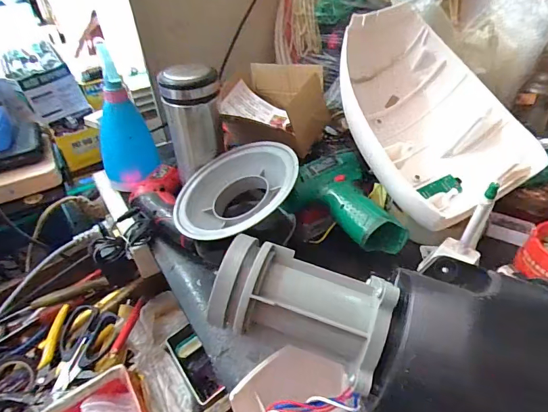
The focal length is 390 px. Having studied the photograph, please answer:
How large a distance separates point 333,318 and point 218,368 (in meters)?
0.187

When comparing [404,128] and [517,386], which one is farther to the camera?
[404,128]

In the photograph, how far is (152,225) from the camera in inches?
20.32

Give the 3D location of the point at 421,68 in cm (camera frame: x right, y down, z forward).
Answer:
(19.7, -18.4, 51.8)

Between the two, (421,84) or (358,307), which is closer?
(358,307)

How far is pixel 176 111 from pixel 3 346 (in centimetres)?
45.4

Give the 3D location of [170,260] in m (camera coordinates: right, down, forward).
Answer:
(-0.132, 0.070, 0.498)

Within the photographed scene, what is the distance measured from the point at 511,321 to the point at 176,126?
0.405 metres

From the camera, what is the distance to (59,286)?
0.587 metres

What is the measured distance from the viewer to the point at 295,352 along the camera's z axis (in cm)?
31.7

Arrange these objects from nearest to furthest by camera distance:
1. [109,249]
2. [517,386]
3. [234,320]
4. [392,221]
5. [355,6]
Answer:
[517,386], [234,320], [392,221], [109,249], [355,6]

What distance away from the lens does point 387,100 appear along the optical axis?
1.770ft

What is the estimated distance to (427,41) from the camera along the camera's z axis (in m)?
0.495

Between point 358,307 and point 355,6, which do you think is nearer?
point 358,307

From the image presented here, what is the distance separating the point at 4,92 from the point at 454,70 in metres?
0.751

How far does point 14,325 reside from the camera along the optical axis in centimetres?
59.9

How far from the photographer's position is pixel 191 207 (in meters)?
0.467

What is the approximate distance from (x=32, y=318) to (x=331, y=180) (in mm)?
517

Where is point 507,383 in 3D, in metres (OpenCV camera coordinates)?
(0.125, 0.095, 0.208)

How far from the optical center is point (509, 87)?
1.825ft

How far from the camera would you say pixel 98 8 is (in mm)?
2447

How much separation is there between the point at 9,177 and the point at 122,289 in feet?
0.800

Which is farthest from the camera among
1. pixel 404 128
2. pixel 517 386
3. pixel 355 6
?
pixel 355 6
